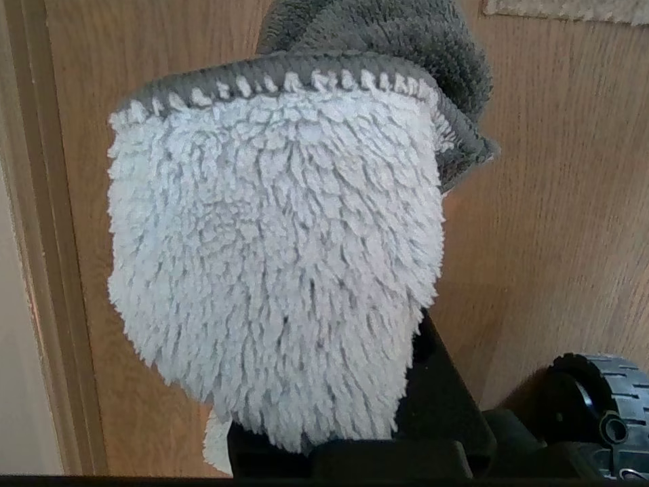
**Question:** How do the surface at (190, 452) and the surface at (10, 184) compare, which is closer to the camera?
**Answer:** I'd say the surface at (10, 184).

**Question:** How do the surface at (137, 28) and the surface at (510, 223) compare, which is closer to the camera?
**Answer:** I'd say the surface at (137, 28).

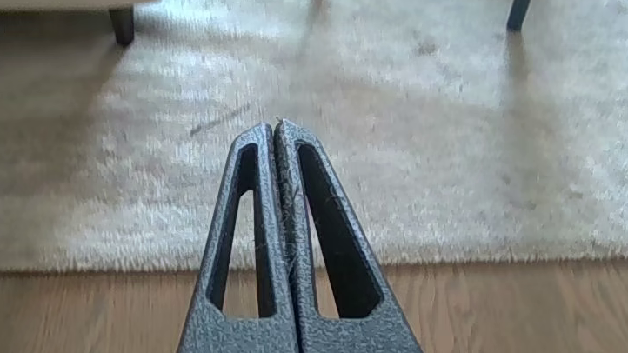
**Question:** How do the surface at (309, 8) and the surface at (612, 250) compare, which is closer to the camera?
**Answer:** I'd say the surface at (612, 250).

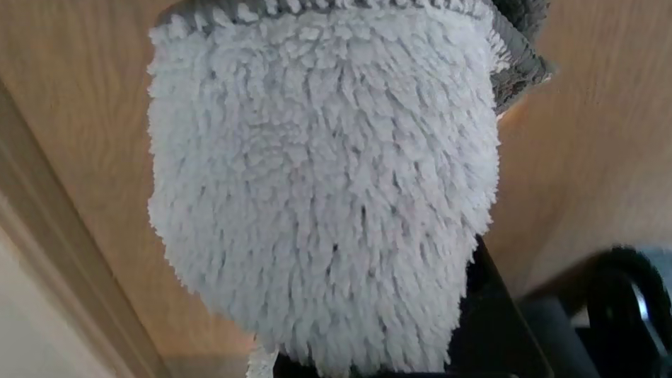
**Question:** How do the surface at (565, 30) and the surface at (535, 116) compare, which is closer to the camera?
**Answer:** I'd say the surface at (565, 30).

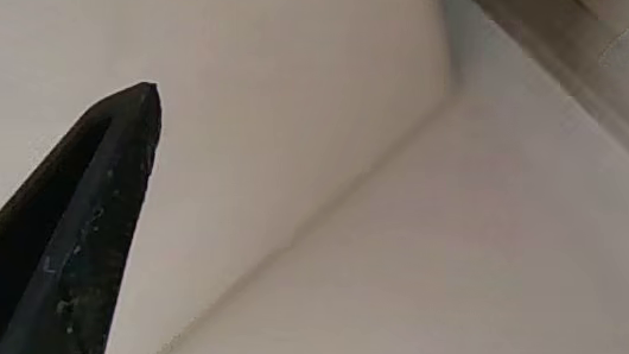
**Question:** How do the surface at (203, 351) and the surface at (86, 44) compare, which is closer to the camera?
**Answer:** I'd say the surface at (86, 44).

